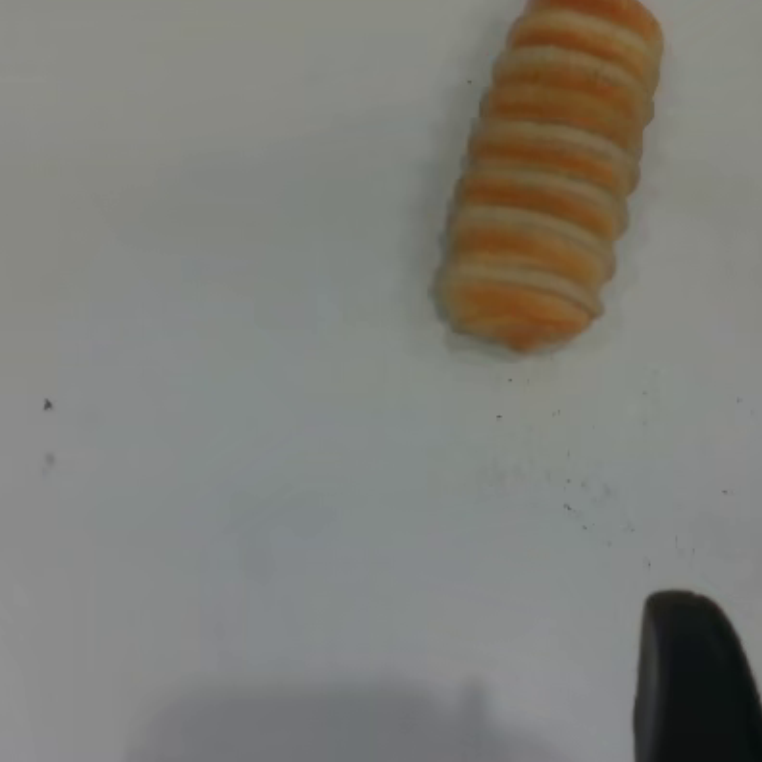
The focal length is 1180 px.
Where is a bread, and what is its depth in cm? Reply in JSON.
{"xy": [553, 164], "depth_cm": 42.6}
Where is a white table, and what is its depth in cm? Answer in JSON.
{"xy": [197, 510], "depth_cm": 42.5}
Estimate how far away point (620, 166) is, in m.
0.432
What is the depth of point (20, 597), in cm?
41.5
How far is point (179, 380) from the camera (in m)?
0.437
